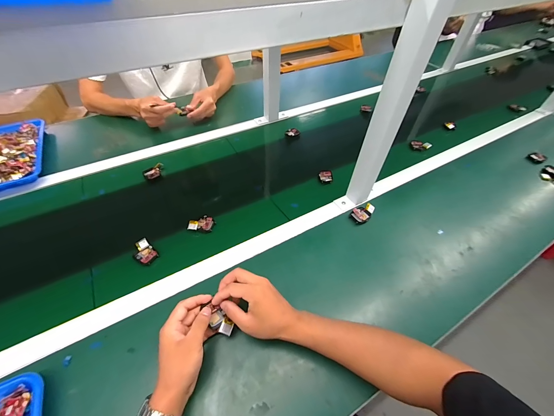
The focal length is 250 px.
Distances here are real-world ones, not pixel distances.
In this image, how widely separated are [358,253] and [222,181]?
79.8 centimetres

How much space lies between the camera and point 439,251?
531 millimetres

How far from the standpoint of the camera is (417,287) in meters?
0.477

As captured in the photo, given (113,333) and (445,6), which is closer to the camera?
(445,6)

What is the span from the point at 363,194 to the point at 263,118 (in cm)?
44.3

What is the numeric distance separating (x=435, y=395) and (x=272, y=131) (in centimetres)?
80.2

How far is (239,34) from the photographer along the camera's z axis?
0.269m

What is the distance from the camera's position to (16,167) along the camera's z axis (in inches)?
24.40

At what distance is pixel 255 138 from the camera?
87.0 centimetres

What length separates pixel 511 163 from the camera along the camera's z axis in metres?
0.694

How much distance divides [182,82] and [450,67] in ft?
3.676

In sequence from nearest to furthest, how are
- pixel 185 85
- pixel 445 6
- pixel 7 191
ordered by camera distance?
pixel 445 6, pixel 7 191, pixel 185 85

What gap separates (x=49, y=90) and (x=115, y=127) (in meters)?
1.455

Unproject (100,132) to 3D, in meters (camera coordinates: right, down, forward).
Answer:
(-0.563, -0.239, 0.789)

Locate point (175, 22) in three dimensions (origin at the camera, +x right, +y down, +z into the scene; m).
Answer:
(-0.093, -0.170, 0.228)

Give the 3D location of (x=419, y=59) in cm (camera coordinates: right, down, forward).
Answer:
(21.3, -22.2, 37.2)

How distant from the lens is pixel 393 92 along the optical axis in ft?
1.355

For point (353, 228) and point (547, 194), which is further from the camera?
point (547, 194)

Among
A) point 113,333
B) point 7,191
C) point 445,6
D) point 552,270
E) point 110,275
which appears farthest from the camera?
point 552,270

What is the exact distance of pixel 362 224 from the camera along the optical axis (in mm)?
565

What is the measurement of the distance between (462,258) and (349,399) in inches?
14.20

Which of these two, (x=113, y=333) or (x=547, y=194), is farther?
(x=547, y=194)

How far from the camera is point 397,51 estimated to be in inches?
15.05
